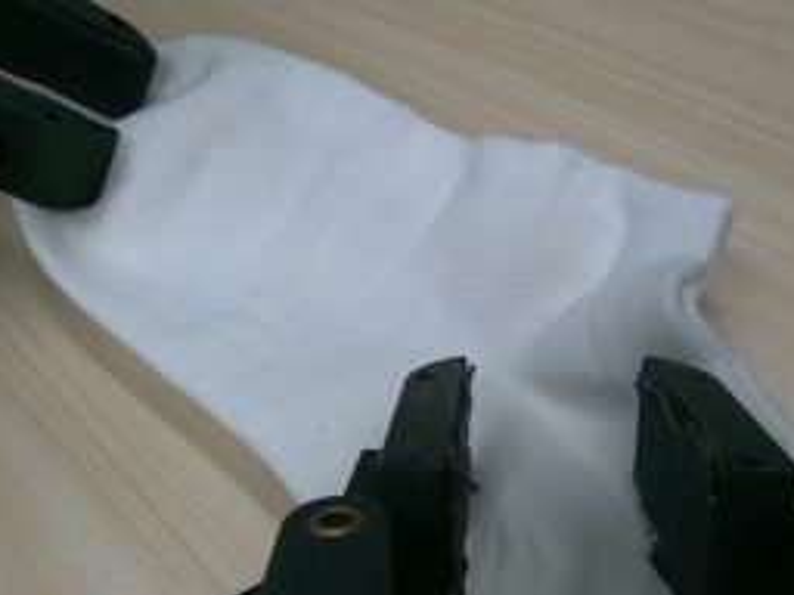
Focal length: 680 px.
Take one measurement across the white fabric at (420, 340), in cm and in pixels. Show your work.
Actual span ≈ 7.8 cm
Edges: (273, 470), (618, 167)
Span in the image = √((618 - 273)² + (470 - 167)²) = 459 px
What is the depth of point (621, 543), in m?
0.089
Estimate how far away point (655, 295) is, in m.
0.098
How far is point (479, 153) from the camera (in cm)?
13.3
